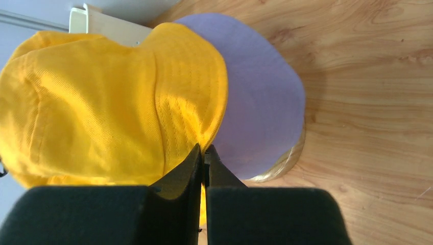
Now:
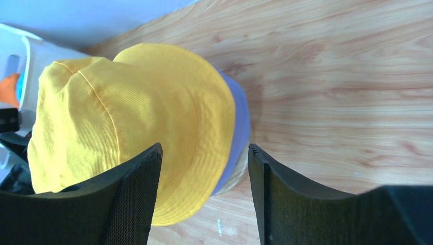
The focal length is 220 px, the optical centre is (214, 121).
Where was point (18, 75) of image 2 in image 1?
hidden
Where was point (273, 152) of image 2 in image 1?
[322, 136]
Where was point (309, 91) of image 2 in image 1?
[378, 57]
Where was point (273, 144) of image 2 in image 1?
[322, 127]
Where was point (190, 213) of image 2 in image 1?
hidden
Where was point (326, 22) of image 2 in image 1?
out of view
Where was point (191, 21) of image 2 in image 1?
out of view
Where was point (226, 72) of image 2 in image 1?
[270, 40]
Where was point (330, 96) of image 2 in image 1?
[411, 62]
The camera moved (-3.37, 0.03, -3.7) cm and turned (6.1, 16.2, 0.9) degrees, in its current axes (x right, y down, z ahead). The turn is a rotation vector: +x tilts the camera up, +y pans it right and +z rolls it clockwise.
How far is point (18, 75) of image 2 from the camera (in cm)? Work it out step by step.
Same point in image 1: hidden, so can't triangulate
Depth by eye ≈ 60.4 cm
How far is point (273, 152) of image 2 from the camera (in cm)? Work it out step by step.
Same point in image 1: (322, 136)
Lens distortion: small
Corrected for the turn = (322, 136) rotated by (-6.1, -16.2, -0.9) degrees = (254, 156)
Disparity in x = 254 − 273 = -19 px
Pixels from centre = 254 − 214 = 40 px
Depth = (focal length × move right − pixels from centre × move ahead) ÷ disparity = (220 × (-3.37) − 40 × (-3.7)) ÷ (-19) = (-741.4 − (-148)) ÷ (-19) = -593.4 ÷ (-19) = 31.2 cm
